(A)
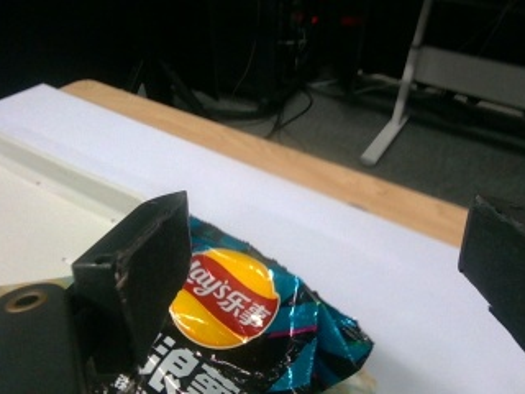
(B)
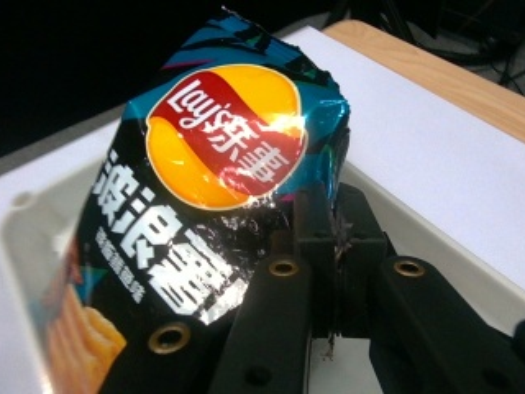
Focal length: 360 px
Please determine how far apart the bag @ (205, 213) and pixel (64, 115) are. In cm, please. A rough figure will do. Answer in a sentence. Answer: The estimated distance from pixel (64, 115) to the bag @ (205, 213) is 120 cm.
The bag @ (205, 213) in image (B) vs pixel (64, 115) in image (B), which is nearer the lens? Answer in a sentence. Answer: Weighing the bag @ (205, 213) in image (B) against pixel (64, 115) in image (B) for camera distance, the nearer is the bag @ (205, 213) in image (B).
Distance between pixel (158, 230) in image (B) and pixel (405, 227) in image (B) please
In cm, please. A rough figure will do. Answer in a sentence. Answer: Pixel (405, 227) in image (B) lies at a distance from pixel (158, 230) in image (B) of about 15 cm.
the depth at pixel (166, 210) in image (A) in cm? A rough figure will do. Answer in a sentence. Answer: The distance from the camera to pixel (166, 210) in image (A) comes out to 9 cm.
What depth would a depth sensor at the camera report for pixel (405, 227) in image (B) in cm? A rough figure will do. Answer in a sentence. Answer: From the lens, pixel (405, 227) in image (B) is about 21 cm away.
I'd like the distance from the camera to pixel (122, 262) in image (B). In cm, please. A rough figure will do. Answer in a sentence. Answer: Pixel (122, 262) in image (B) appears at a camera distance of 12 cm.
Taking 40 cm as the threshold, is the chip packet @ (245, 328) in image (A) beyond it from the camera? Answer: no
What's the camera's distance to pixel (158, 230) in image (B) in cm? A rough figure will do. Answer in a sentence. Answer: Looking through the camera, pixel (158, 230) in image (B) is about 12 cm away.
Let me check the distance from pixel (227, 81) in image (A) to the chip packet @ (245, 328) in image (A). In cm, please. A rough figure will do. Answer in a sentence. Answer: As the crow flies, pixel (227, 81) in image (A) to the chip packet @ (245, 328) in image (A) is 157 cm.
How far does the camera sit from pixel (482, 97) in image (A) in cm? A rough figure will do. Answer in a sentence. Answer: The depth of pixel (482, 97) in image (A) is 142 cm.
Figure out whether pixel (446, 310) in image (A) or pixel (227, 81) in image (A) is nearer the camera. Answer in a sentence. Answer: Of pixel (227, 81) in image (A) and pixel (446, 310) in image (A), the one in front from the camera's view is pixel (446, 310) in image (A).
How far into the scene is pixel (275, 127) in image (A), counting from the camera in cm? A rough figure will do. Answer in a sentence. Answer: The camera is separated from pixel (275, 127) in image (A) by 169 cm.
